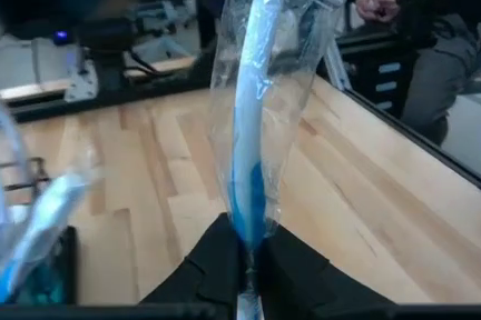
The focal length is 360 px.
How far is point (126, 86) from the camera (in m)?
0.596
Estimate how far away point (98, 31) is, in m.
0.559
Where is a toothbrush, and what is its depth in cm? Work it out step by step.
Position in the image: (59, 199)
Edges: (25, 232), (50, 248)
Size in the image = sqrt((50 - 25)**2 + (248 - 232)**2) = 30 px
Real size ~ 1.4 cm
Depth = focal length * real size / size in the image = 360 * 1.4 / 30 = 16.8 cm
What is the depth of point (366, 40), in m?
0.686
